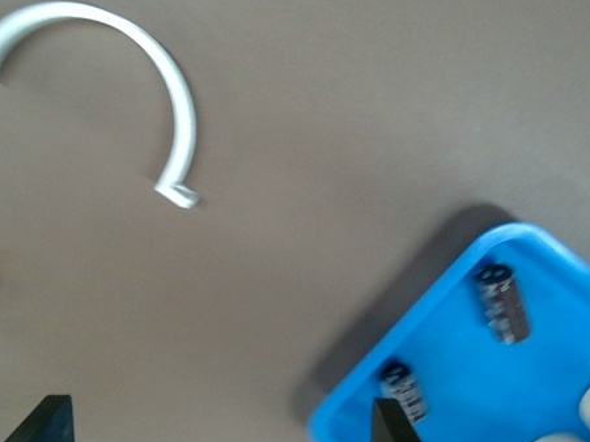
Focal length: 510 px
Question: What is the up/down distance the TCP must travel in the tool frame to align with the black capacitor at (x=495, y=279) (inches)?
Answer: Jog 0.3 inches up.

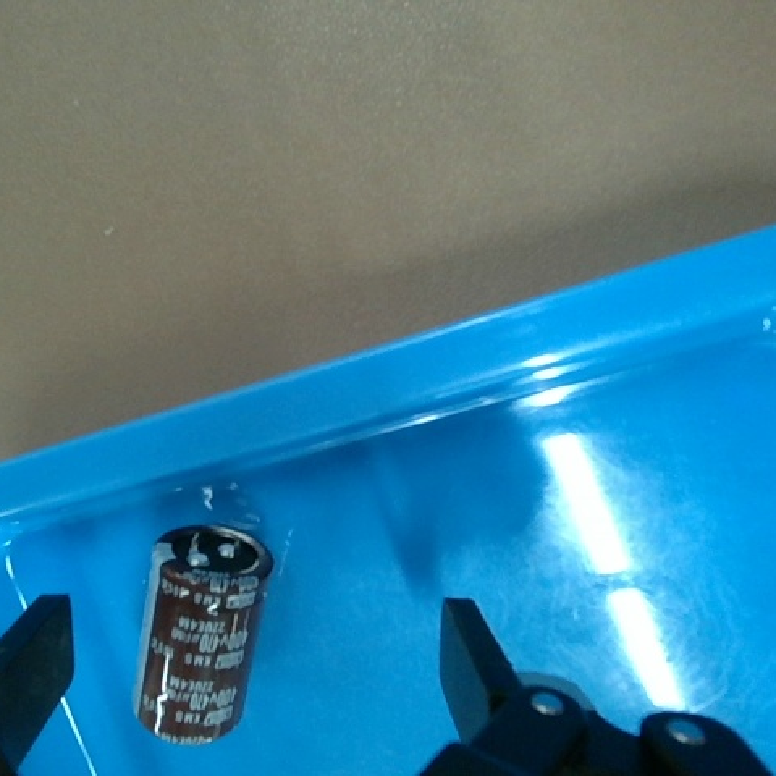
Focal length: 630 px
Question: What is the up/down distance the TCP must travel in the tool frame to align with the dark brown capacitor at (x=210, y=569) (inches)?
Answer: Jog 0.9 inches up.

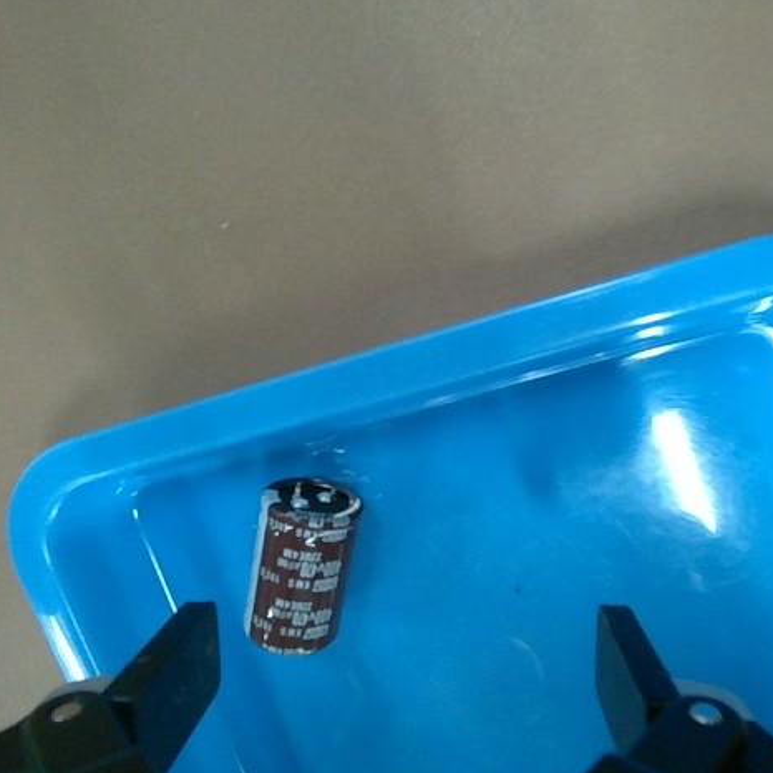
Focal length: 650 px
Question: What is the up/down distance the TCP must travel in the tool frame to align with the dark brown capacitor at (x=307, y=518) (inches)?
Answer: Jog 1.1 inches up.

